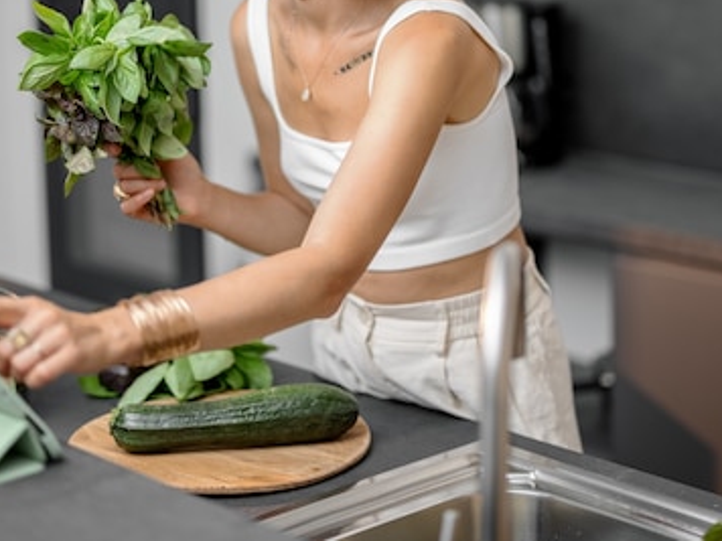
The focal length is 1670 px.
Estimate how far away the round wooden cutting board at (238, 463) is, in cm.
181.8
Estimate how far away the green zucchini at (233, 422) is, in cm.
185.4
